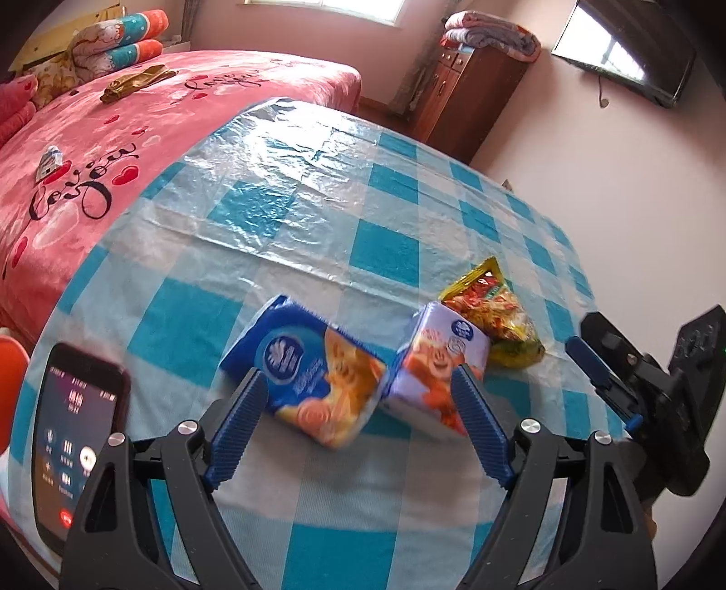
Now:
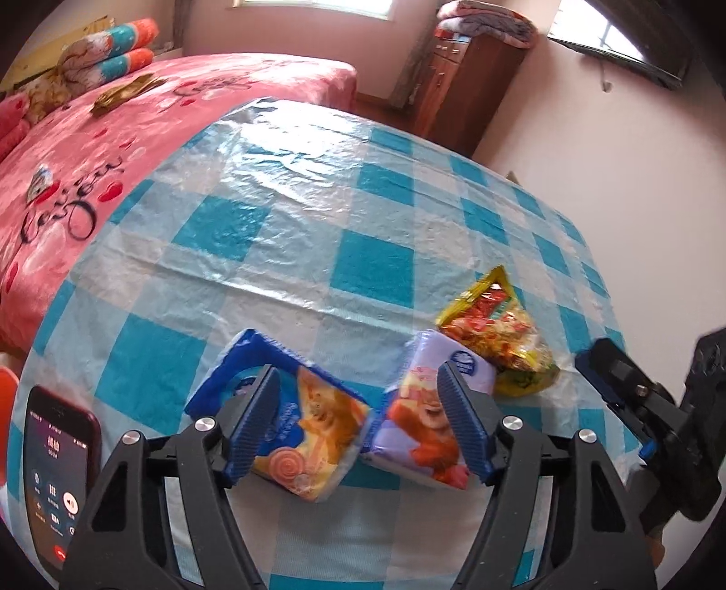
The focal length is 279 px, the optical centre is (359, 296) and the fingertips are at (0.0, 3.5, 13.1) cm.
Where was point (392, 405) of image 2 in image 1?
[406, 358]
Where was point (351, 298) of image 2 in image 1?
[367, 275]
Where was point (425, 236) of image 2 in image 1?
[427, 230]
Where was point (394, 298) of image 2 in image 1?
[403, 278]
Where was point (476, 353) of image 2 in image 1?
[473, 324]
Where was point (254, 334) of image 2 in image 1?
[286, 299]
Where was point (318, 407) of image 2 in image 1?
[341, 364]
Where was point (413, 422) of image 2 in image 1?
[424, 372]
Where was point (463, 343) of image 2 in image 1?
[462, 315]
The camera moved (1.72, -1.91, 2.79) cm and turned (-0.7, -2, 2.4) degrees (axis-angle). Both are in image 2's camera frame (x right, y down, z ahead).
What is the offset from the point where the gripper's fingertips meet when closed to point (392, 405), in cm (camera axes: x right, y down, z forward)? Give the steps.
In image 1: (406, 358)
Lens distortion: too large to triangulate
Estimated depth: about 11.9 cm
Right of the camera: about 1.5 cm
Down from the camera: about 4.9 cm
Offset = (right, down, depth) - fingertips = (1.5, 4.9, 11.9) - (0.0, 3.5, 13.1) = (1.5, 1.4, -1.2) cm
Between the fingers? maybe
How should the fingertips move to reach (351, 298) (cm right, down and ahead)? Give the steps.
In image 1: (367, 275)
Lens distortion: small
Without the rotation = (367, 275) rotated by (0.7, 2, -2.4) degrees = (376, 271)
Disparity in y = 271 - 298 = -27 px
Pixels from centre = 271 - 296 = -25 px
Depth = (focal length * move down - pixels from centre * move ahead) / disparity = (279 * (-1.91) - (-25) * 2.79) / (-27) = (-532.89 - (-69.75)) / (-27) = -463.14 / (-27) = 17.2 cm
Right of the camera = (x - centre x) * depth / focal length = (351 - 359) * 17.2 / 279 = -0.5 cm
Down from the camera = (y - centre y) * depth / focal length = (298 - 296) * 17.2 / 279 = 0.1 cm
Offset = (right, down, depth) - fingertips = (-0.5, 0.1, 17.2) - (0.0, 3.5, 13.1) = (-0.5, -3.4, 4.1) cm
Between the fingers? no
